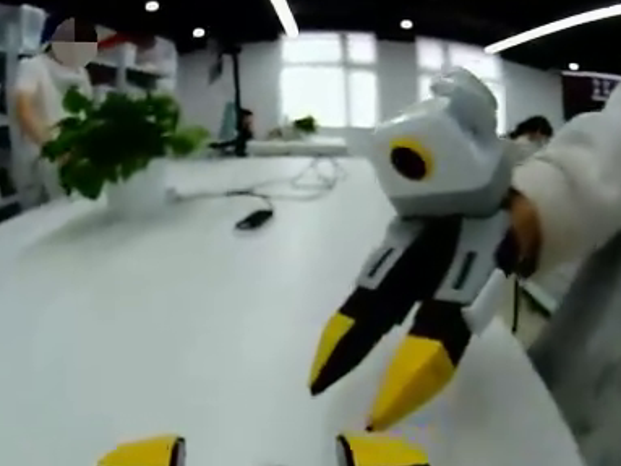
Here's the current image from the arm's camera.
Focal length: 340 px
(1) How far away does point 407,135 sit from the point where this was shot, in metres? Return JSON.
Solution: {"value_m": 0.178}
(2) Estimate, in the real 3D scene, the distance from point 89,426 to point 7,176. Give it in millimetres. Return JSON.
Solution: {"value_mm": 2838}
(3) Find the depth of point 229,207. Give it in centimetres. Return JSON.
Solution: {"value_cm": 74.2}
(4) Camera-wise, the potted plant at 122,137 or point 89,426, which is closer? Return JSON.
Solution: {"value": "point 89,426"}
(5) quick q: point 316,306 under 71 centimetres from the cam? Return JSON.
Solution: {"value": true}
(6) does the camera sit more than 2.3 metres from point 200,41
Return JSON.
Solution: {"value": true}
